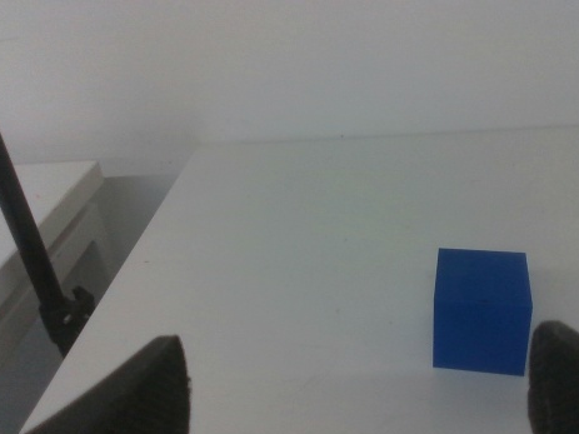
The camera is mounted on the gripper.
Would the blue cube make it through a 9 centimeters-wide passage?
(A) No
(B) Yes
(B)
